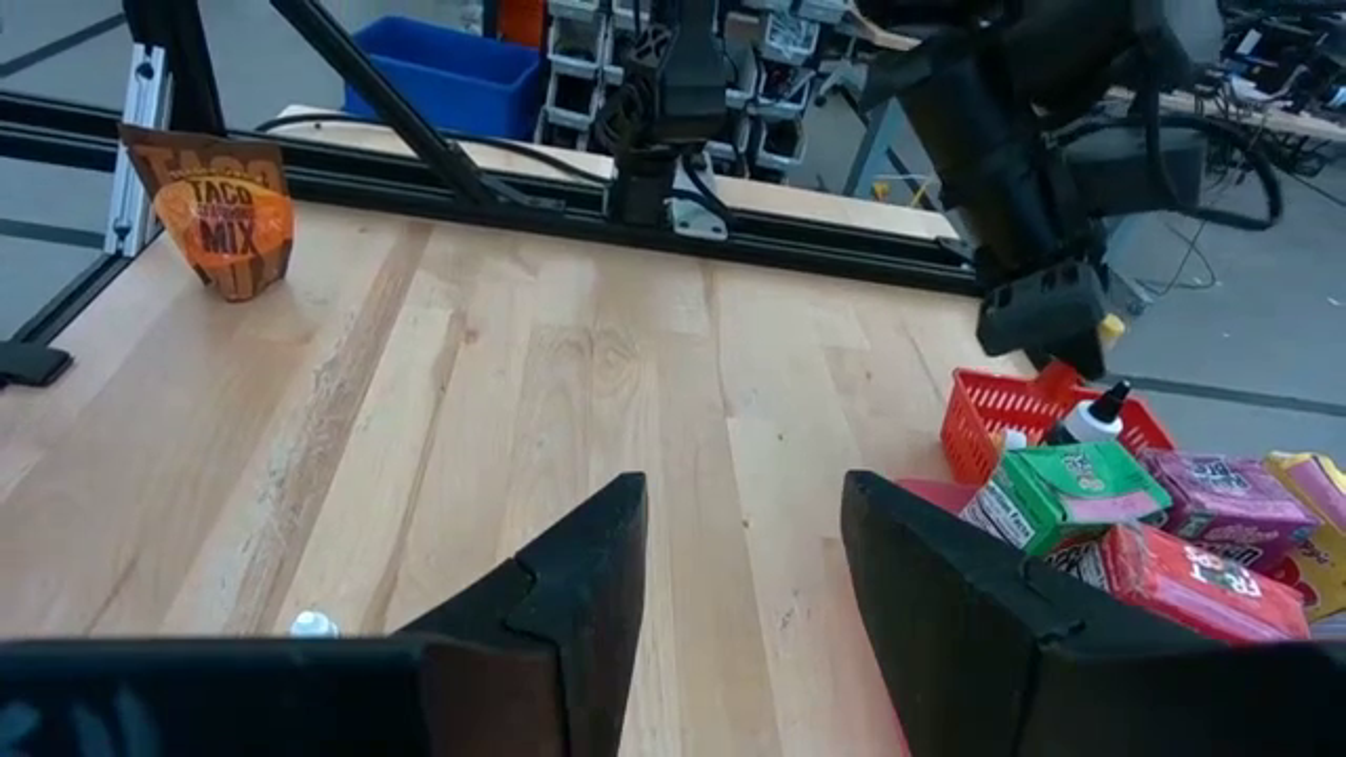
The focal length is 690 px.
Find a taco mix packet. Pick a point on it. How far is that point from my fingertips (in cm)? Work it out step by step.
Where the fingertips would meet: pixel (742, 498), depth ~ 10.9 cm
Taco mix packet: pixel (213, 177), depth ~ 40.7 cm
Forward = object depth - fingertip depth = 40.7 - 10.9 = 29.8 cm
Right of the fingertips ~ -28.8 cm
Down from the fingertips ~ -14.1 cm
Distance = sqrt(forward**2 + right**2 + down**2) = sqrt(29.8**2 + (-28.8)**2 + (-14.1)**2) = 43.8 cm
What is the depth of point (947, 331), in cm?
62.2
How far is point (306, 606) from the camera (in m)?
0.316
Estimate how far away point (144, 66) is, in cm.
48.3
